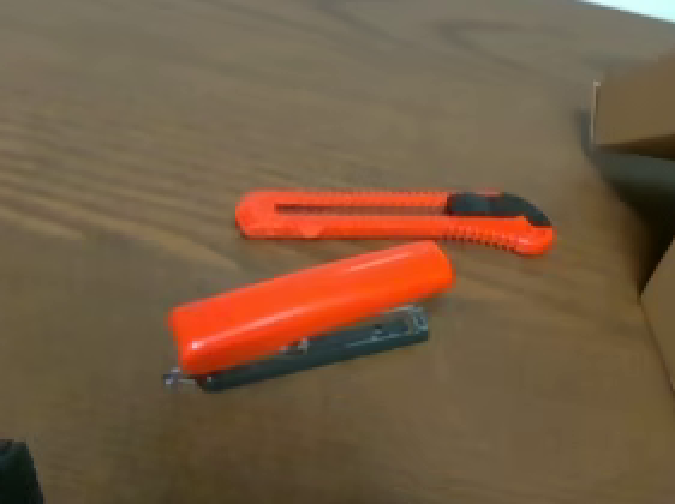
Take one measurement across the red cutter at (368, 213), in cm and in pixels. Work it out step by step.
True size: about 14.4 cm
Opposite edges: (239, 205), (550, 226)
Apparent size = sqrt((550 - 239)^2 + (226 - 205)^2) = 312 px
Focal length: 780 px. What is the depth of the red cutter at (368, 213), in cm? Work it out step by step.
Distance from the camera = focal length * true size / apparent size = 780 * 14.4 / 312 = 36.0 cm
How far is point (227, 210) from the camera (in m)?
0.346
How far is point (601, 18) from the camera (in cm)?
59.5
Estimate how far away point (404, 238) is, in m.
0.355
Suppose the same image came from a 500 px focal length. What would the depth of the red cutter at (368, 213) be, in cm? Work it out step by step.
Distance from the camera = focal length * true size / apparent size = 500 * 14.4 / 312 = 23.1 cm
